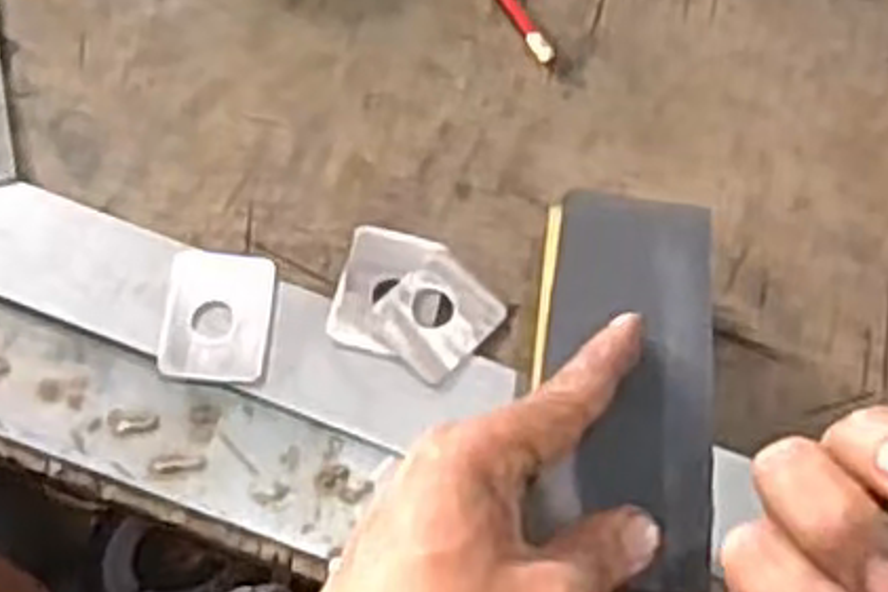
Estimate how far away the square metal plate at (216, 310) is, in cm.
51.5
